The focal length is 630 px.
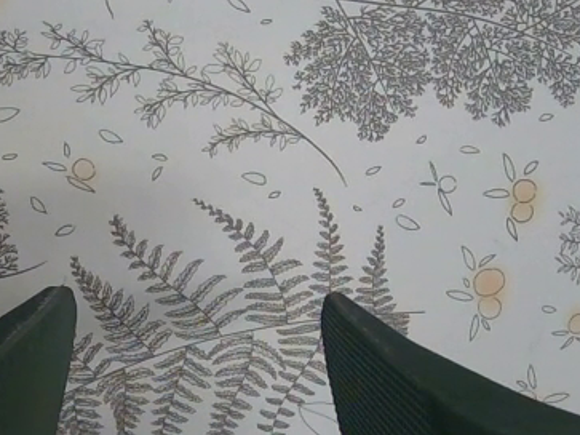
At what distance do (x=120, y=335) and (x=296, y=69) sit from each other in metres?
0.110

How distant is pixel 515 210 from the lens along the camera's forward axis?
249mm

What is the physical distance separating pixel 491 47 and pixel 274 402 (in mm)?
151

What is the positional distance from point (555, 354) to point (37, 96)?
0.217 m

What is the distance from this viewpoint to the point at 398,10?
0.752ft

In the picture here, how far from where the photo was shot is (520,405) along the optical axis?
0.086m

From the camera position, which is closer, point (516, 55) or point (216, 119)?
point (216, 119)

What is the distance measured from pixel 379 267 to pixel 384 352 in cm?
13.2

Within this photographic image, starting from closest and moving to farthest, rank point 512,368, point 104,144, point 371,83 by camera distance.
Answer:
point 104,144 < point 371,83 < point 512,368

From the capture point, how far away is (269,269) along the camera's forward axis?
0.224 m

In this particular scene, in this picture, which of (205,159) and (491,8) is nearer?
(205,159)

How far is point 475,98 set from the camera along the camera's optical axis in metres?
0.241

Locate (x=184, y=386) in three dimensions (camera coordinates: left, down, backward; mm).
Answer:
(38, 60, -219)

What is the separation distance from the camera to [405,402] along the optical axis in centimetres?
9.1

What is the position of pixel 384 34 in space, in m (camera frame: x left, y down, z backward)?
(-0.032, -0.064, -0.229)

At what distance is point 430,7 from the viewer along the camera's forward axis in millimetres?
233

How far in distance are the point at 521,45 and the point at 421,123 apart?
4.8 cm

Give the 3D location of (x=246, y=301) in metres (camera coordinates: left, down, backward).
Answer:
(0.016, 0.030, -0.223)

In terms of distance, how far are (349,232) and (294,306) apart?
0.108 feet

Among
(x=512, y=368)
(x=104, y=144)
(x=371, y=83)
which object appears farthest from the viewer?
(x=512, y=368)

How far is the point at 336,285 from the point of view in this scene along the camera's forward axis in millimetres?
232

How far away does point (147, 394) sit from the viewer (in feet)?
0.708

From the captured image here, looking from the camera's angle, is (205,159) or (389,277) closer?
(205,159)
